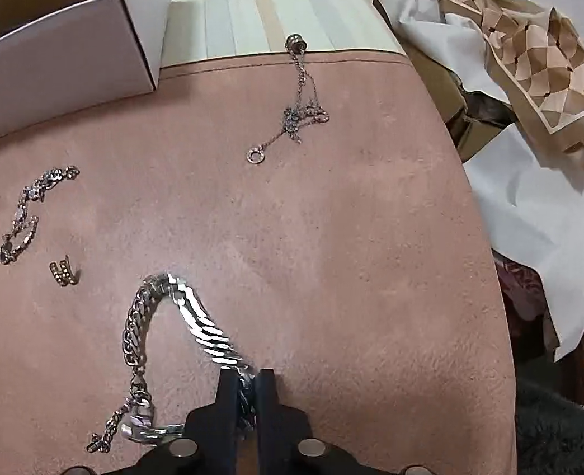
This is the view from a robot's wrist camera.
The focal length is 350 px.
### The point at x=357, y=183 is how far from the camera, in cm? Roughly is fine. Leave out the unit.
16

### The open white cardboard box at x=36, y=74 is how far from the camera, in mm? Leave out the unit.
134

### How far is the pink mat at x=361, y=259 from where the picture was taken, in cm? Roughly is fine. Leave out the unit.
15

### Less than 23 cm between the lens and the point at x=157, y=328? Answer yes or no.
Yes

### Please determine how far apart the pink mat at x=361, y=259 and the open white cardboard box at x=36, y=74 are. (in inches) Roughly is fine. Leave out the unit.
8

